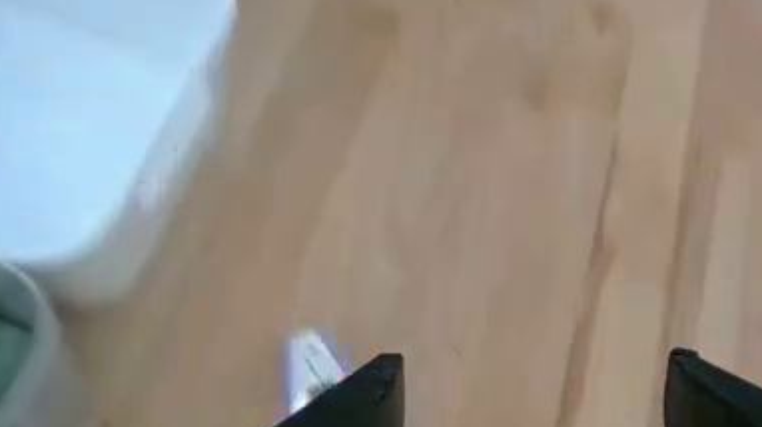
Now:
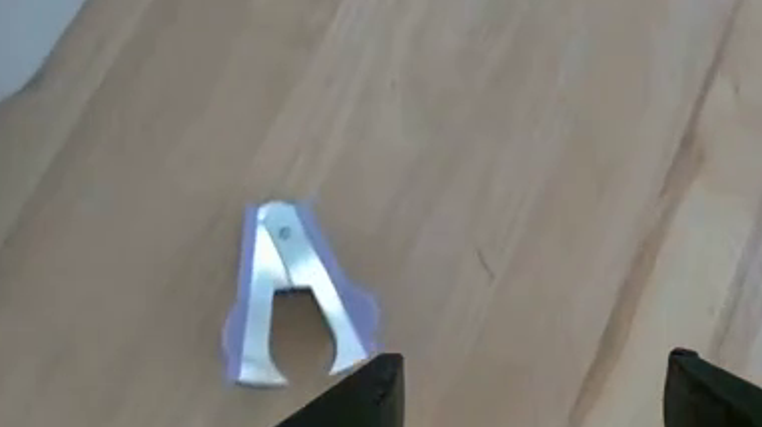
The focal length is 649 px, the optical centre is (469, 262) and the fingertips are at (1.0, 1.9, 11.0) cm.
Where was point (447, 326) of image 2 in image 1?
[440, 404]
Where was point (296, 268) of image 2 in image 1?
[324, 375]
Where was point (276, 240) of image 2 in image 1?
[308, 358]
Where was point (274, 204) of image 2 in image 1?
[304, 333]
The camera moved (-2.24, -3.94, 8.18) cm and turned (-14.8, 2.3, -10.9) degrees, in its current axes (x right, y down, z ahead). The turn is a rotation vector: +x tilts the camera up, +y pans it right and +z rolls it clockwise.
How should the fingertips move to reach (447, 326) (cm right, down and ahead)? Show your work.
Match in image 1: (440, 404)
Lens distortion: small
Without the rotation = (440, 404) rotated by (14.8, -2.3, 10.9) degrees = (405, 225)
Parallax in y = 225 - 326 = -101 px
Pixels from centre = 225 - 262 = -37 px
Depth = (focal length * move down - pixels from centre * move ahead) / parallax = (649 * (-3.94) - (-37) * 8.18) / (-101) = (-2557.06 - (-302.66)) / (-101) = -2254.4 / (-101) = 22.3 cm
Right of the camera = (x - centre x) * depth / focal length = (447 - 469) * 22.3 / 649 = -0.8 cm
Down from the camera = (y - centre y) * depth / focal length = (326 - 262) * 22.3 / 649 = 2.2 cm
From the fingertips = (right, down, depth) - fingertips = (-0.8, 2.2, 22.3) - (1.0, 1.9, 11.0) = (-1.8, 0.3, 11.3) cm
Would closing now pinch that exact spot? no
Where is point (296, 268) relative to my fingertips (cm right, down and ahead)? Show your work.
Match in image 1: (324, 375)
Lens distortion: small
Without the rotation = (324, 375) rotated by (14.8, -2.3, 10.9) degrees = (294, 175)
Parallax in y = 175 - 268 = -93 px
Pixels from centre = 175 - 262 = -87 px
Depth = (focal length * move down - pixels from centre * move ahead) / parallax = (649 * (-3.94) - (-87) * 8.18) / (-93) = (-2557.06 - (-711.66)) / (-93) = -1845.4 / (-93) = 19.8 cm
Right of the camera = (x - centre x) * depth / focal length = (296 - 469) * 19.8 / 649 = -5.3 cm
Down from the camera = (y - centre y) * depth / focal length = (268 - 262) * 19.8 / 649 = 0.2 cm
From the fingertips = (right, down, depth) - fingertips = (-5.3, 0.2, 19.8) - (1.0, 1.9, 11.0) = (-6.3, -1.7, 8.8) cm
Would closing now pinch that exact spot? no
